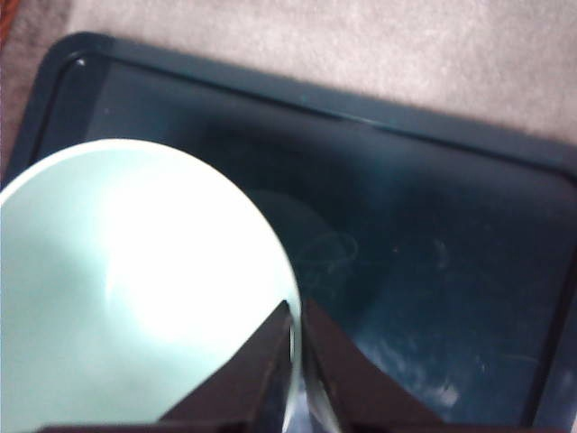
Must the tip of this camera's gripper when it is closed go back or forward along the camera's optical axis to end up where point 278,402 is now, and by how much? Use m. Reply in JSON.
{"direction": "back", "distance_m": 0.030}

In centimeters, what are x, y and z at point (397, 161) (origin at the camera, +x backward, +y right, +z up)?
(-16.5, 4.1, 2.2)

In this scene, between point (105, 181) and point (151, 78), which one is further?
point (151, 78)

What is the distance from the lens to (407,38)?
17.0cm

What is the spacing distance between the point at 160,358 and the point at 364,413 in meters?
0.12

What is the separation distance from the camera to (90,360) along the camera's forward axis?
0.16 m

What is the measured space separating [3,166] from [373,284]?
200 millimetres

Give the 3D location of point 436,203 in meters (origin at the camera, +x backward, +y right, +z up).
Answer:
(-0.160, 0.055, 0.005)

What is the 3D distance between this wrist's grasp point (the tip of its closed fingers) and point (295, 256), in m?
0.05

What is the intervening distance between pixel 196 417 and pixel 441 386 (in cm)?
11.6

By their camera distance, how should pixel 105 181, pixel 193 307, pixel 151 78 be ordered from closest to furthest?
pixel 105 181 → pixel 193 307 → pixel 151 78

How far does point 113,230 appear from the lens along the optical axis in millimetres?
160

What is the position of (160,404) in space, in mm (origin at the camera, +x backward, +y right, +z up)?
(-154, -51, -71)

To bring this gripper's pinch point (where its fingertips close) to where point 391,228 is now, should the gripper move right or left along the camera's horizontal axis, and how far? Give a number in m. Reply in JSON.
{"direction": "right", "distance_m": 0.038}

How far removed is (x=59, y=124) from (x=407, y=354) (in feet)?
0.65

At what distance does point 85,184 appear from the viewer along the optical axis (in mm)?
139

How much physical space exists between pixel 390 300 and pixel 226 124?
4.11 inches

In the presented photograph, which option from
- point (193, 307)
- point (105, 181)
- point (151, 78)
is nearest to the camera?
point (105, 181)

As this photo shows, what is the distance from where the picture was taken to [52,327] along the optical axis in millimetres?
154

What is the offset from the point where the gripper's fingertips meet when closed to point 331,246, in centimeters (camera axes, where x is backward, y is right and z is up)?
(-4.5, 1.4, 1.7)

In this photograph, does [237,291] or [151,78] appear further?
[151,78]

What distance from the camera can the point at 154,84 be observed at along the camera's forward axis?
19.5cm

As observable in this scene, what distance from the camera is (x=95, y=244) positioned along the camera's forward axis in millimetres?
161

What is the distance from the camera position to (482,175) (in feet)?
0.51

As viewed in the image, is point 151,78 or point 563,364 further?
point 151,78

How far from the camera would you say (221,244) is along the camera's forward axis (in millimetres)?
157

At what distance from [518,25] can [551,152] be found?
0.174 ft
